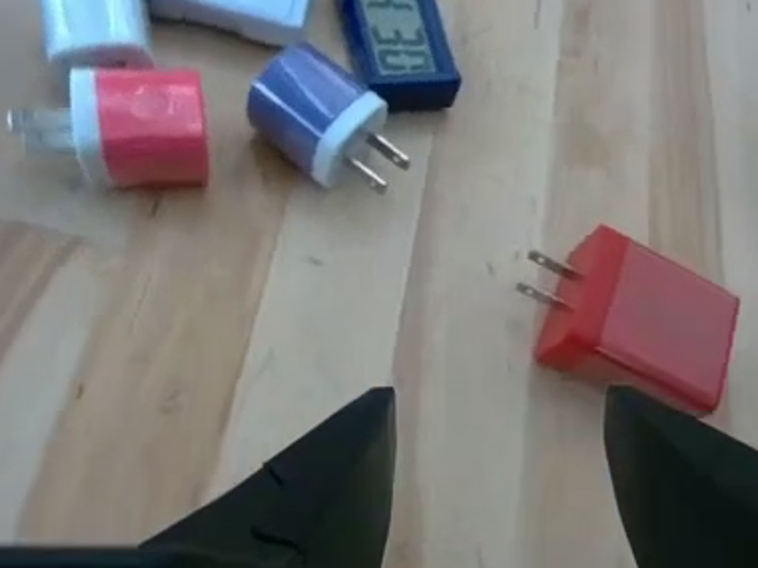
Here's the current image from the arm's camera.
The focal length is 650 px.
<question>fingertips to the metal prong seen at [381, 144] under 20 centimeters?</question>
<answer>Yes</answer>
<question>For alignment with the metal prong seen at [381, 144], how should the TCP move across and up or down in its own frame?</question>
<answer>Left by 3.1 centimeters / up by 3.1 centimeters</answer>
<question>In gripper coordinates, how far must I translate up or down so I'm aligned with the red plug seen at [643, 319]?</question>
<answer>Down by 2.0 centimeters</answer>
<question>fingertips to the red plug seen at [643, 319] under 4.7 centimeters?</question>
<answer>No</answer>
